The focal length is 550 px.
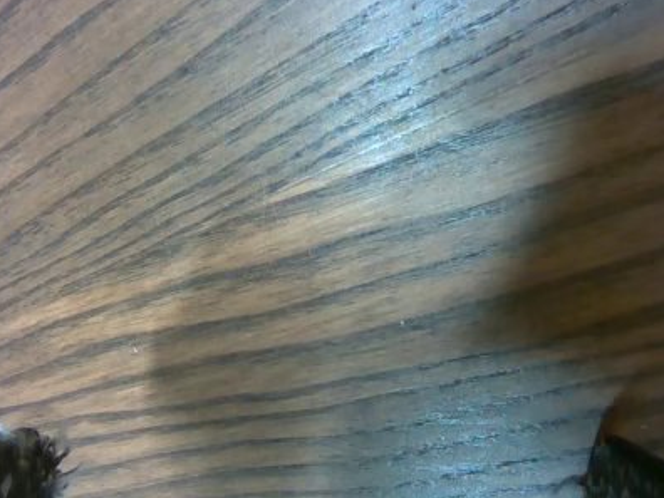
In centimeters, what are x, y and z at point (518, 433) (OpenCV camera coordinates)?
(3.4, 3.4, 9.9)

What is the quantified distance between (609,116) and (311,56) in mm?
48

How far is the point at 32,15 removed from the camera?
0.11 m

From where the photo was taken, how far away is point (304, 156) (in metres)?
0.10

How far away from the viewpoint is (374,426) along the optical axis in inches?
4.26

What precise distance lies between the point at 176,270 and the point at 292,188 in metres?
0.03

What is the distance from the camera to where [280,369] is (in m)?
0.11

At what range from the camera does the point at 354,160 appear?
0.10 metres

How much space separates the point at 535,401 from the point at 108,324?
9.2 cm

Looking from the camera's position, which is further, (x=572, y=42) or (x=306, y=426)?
(x=306, y=426)

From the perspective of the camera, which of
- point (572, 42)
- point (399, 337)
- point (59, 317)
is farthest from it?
point (59, 317)

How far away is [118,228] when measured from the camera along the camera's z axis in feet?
0.38

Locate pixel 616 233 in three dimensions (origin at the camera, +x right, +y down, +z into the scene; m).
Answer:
(0.044, -0.002, 0.085)

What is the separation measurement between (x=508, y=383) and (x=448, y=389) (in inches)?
0.43

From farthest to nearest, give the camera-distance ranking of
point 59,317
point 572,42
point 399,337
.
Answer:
point 59,317, point 399,337, point 572,42

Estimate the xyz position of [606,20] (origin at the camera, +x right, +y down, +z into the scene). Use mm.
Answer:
(39, -32, 78)

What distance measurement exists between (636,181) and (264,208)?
0.204 ft

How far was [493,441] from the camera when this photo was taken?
101 mm

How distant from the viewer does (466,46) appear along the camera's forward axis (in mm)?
85

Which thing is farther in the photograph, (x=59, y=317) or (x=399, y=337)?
(x=59, y=317)

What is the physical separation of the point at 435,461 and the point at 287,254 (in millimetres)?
50

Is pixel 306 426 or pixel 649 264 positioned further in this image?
pixel 306 426

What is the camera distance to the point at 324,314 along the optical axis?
4.13 inches
